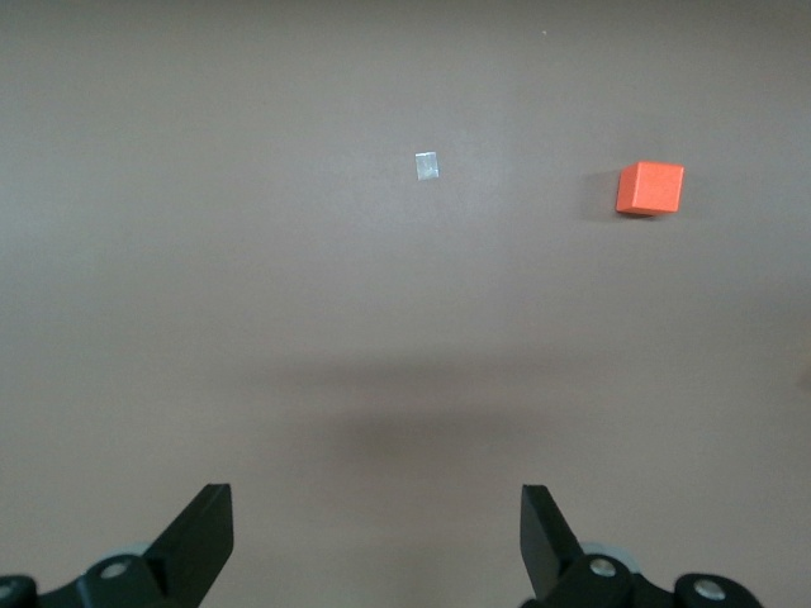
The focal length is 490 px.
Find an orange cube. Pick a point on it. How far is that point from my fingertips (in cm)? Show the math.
Where the fingertips would meet: pixel (378, 495), depth ≈ 16.4 cm
Orange cube: pixel (649, 184), depth ≈ 52.8 cm
Forward = object depth − fingertip depth = 52.8 − 16.4 = 36.4 cm
Right of the fingertips ≈ 27.0 cm
Down from the fingertips ≈ -19.8 cm
Distance = √(forward² + right² + down²) = √(36.4² + 27.0² + (-19.8)²) = 49.5 cm
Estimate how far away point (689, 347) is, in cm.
58.8
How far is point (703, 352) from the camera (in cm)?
58.8
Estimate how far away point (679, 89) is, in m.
0.549
